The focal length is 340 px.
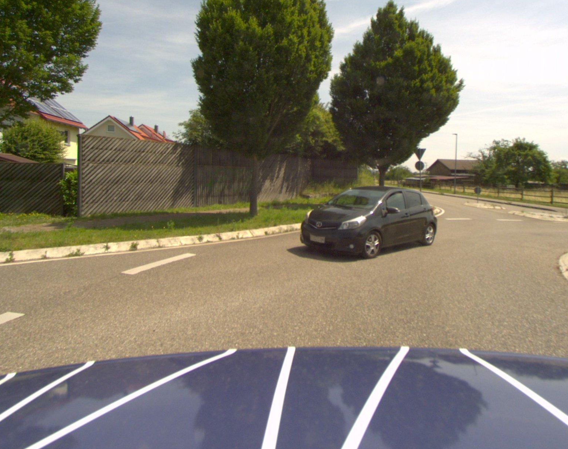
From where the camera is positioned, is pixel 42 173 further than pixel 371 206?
Yes

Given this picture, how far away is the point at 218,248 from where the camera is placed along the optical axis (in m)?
8.35

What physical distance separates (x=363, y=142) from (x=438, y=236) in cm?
945

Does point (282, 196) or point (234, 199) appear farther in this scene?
point (282, 196)

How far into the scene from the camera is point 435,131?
57.2ft

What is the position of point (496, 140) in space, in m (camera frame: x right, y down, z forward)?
(35.97, -14.13, 54.39)

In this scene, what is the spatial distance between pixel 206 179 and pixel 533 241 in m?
13.1

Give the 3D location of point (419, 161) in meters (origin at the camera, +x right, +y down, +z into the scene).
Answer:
(8.30, -3.90, 19.95)

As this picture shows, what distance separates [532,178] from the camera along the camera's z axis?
47571 millimetres

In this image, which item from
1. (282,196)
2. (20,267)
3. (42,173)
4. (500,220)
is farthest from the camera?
(282,196)

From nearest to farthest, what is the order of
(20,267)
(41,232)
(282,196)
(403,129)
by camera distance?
(20,267)
(41,232)
(403,129)
(282,196)

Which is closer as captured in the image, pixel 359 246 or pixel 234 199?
pixel 359 246

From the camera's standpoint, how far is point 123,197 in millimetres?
12838

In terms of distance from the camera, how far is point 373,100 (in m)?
16.0

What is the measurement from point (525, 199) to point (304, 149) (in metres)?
30.2

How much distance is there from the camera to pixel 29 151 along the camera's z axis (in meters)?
18.9

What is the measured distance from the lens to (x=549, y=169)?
4397 cm

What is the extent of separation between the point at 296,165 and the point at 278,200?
3.24 metres

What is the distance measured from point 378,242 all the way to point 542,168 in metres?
49.3

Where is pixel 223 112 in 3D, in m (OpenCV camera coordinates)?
(-1.97, -3.70, 10.68)

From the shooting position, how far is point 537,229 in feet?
46.7

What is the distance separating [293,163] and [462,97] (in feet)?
40.1

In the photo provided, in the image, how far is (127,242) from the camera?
806 centimetres
